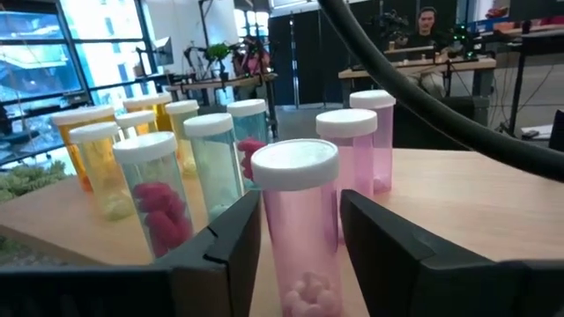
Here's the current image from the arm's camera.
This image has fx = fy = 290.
Input: If I wanted my jaws lined up with the pink bottle near (300, 224), how far would I slide sideways (millimetres)?
Output: 4 millimetres to the left
Input: Give the depth of the pink bottle near (300, 224) relative to the camera. Answer in millimetres.
Output: 97 millimetres
